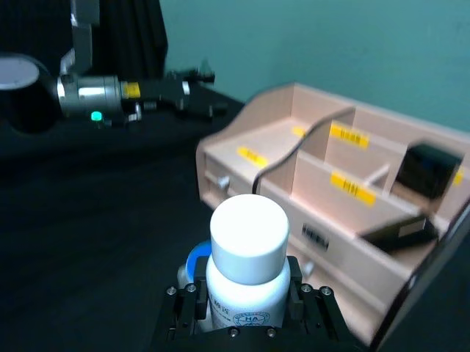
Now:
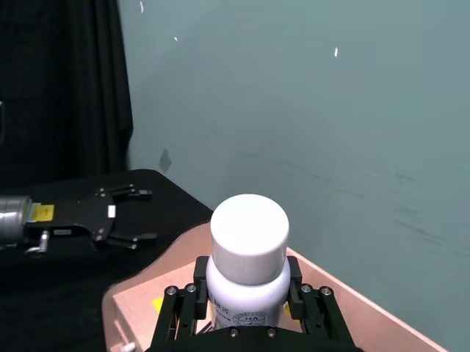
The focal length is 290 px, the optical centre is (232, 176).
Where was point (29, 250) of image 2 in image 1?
[129, 119]
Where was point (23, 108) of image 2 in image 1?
[64, 29]
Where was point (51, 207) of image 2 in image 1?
[136, 85]
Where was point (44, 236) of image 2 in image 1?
[138, 108]
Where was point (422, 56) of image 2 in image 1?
out of view
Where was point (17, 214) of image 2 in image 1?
[114, 89]
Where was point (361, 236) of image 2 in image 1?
[413, 96]
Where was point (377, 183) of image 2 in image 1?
[432, 38]
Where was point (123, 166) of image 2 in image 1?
hidden
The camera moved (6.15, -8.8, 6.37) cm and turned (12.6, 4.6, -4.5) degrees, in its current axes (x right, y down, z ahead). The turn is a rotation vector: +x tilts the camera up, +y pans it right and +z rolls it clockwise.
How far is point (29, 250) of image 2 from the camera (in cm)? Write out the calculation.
Match in image 1: (129, 119)
Lens distortion: small
Corrected for the turn = (129, 119) rotated by (-12.6, -4.6, 4.5) degrees = (107, 174)
Parallax in x = 107 - 29 = 78 px
Pixels from centre = 107 - 232 = -125 px
Depth = (focal length * move right - pixels from centre * move ahead) / parallax = (290 * 6.15 - (-125) * 6.37) / 78 = (1783.5 - (-796.25)) / 78 = 2579.75 / 78 = 33.1 cm
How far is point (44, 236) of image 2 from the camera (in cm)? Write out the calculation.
Match in image 1: (138, 108)
Lens distortion: small
Corrected for the turn = (138, 108) rotated by (-12.6, -4.6, 4.5) degrees = (118, 164)
Parallax in x = 118 - 44 = 74 px
Pixels from centre = 118 - 232 = -114 px
Depth = (focal length * move right - pixels from centre * move ahead) / parallax = (290 * 6.15 - (-114) * 6.37) / 74 = (1783.5 - (-726.18)) / 74 = 2509.68 / 74 = 33.9 cm
